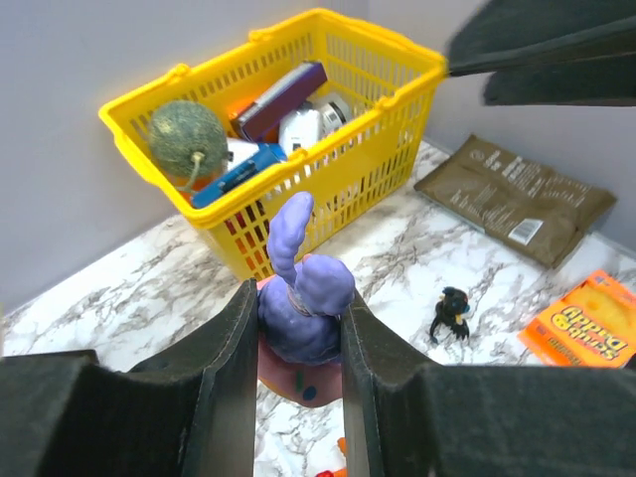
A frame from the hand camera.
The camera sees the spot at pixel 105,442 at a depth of 0.043 m.
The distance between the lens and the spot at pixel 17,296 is 0.664 m.
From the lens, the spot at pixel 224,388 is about 0.078 m away.
